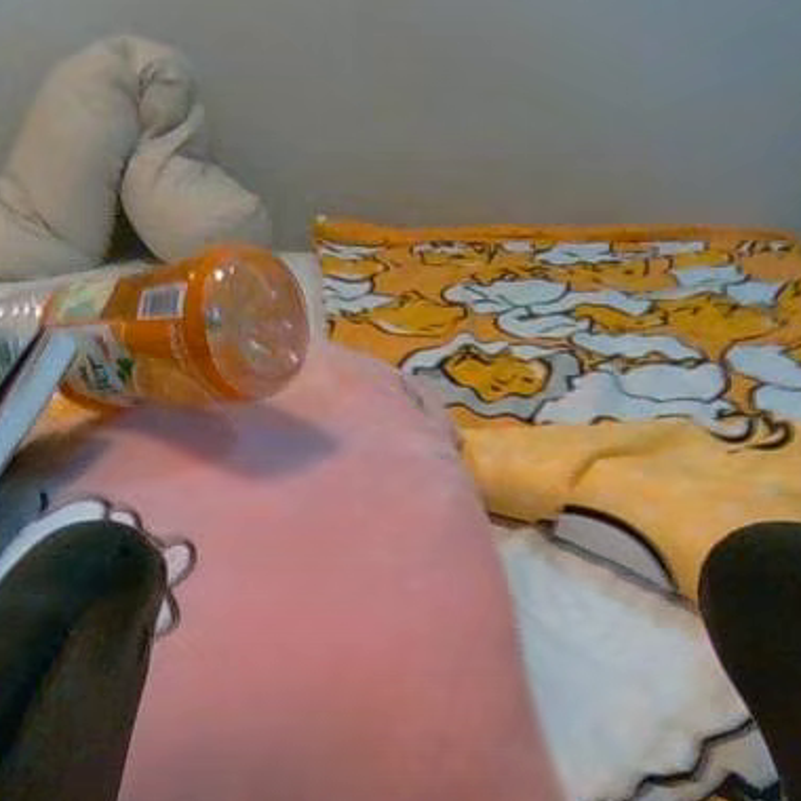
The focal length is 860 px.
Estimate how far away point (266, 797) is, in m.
0.234
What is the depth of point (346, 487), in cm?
32.0
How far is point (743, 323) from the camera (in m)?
0.883
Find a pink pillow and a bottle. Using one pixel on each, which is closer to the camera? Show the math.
Pink pillow: at (338, 772), depth ~ 23.9 cm
Bottle: at (207, 325), depth ~ 28.1 cm
Comparison: 23.9 < 28.1
Closer to the camera: pink pillow
